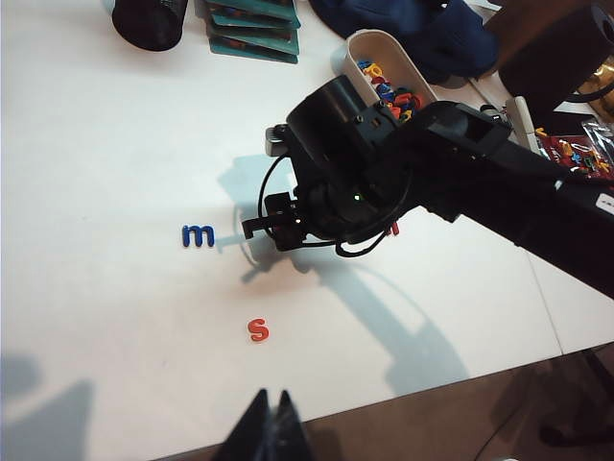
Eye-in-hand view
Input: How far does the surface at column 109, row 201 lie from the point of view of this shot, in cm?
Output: 46.3 centimeters
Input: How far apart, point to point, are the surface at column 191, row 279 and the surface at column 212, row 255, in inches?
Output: 1.4 inches
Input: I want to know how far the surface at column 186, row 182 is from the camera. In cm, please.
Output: 50.6 centimeters
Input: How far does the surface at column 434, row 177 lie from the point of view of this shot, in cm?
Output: 28.5 centimeters
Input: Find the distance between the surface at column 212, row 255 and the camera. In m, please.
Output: 0.487 meters
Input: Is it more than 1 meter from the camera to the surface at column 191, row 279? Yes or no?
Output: No
